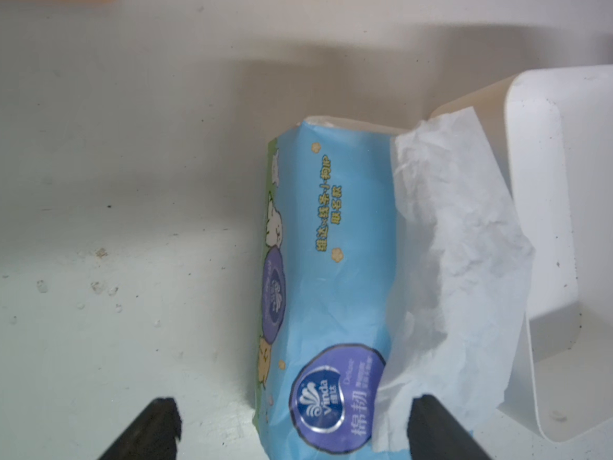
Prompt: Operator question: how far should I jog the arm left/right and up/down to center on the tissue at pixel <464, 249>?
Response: Right: 6.3 cm, up: 1.8 cm.

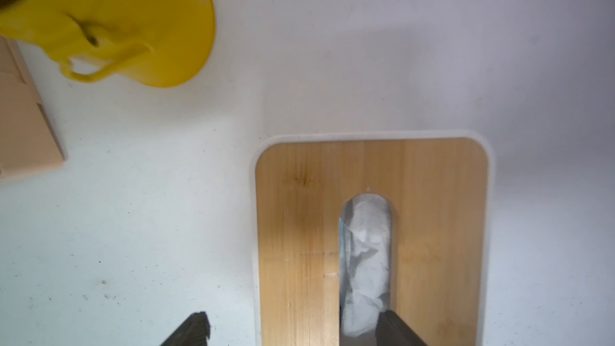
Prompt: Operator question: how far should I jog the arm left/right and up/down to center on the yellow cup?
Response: Left: 7.2 cm, up: 10.2 cm.

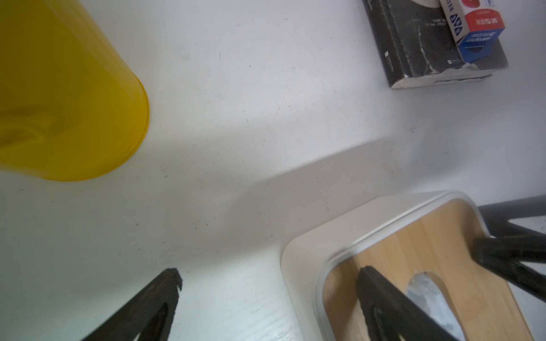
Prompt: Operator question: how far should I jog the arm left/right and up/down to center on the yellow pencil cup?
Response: Left: 8.4 cm, up: 7.1 cm.

